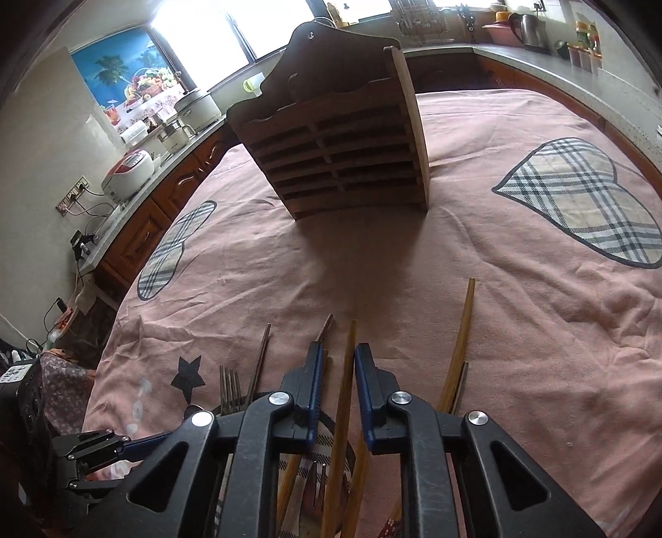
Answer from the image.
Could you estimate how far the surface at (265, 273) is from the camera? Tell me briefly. Roughly 9.0 inches.
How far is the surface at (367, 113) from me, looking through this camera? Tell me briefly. About 5.8 inches from the camera.
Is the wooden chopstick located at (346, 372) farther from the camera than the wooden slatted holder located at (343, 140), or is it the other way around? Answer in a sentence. My answer is the wooden slatted holder.
